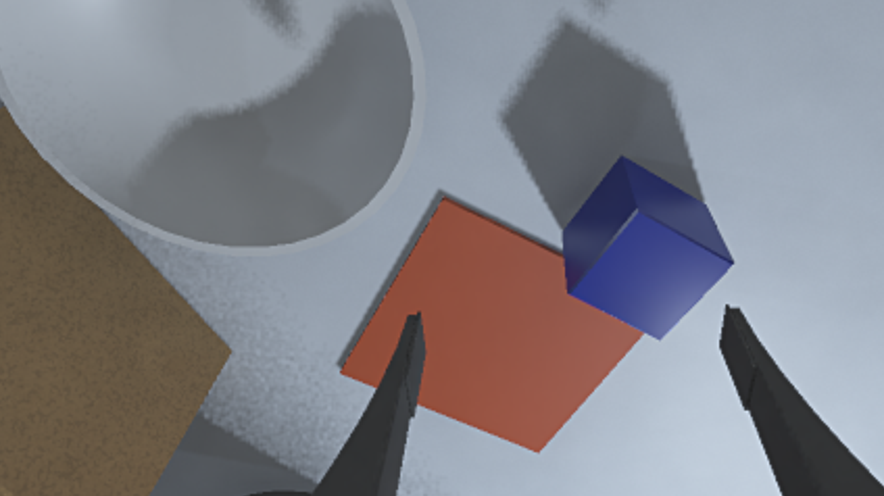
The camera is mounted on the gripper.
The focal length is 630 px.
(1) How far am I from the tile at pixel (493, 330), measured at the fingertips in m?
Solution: 0.071
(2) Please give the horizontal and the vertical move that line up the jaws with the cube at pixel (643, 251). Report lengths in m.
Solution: 0.020 right, then 0.008 up
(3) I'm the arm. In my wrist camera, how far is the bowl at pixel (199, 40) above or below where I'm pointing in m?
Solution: 0.056 up
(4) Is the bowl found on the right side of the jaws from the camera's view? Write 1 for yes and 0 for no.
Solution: 0
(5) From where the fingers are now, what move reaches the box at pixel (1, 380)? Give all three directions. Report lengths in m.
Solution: 0.138 left, then 0.012 down, then 0.005 back
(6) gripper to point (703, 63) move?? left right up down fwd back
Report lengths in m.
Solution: 0.038 right, then 0.049 up, then 0.053 forward
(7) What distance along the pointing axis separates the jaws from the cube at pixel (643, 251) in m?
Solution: 0.021
